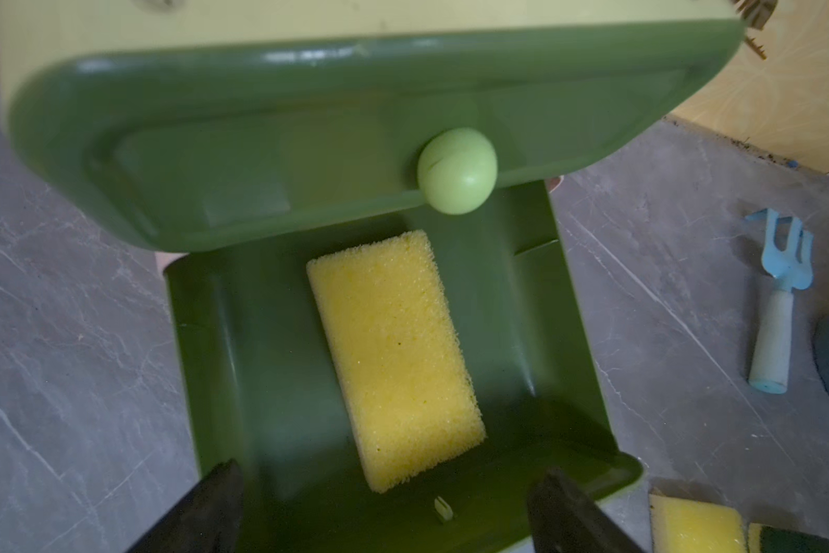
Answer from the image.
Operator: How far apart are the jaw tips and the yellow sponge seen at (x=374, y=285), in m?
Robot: ~0.103 m
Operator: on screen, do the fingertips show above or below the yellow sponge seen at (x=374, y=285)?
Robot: below
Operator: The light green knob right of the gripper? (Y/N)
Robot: Y
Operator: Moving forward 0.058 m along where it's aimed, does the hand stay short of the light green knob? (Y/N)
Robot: N
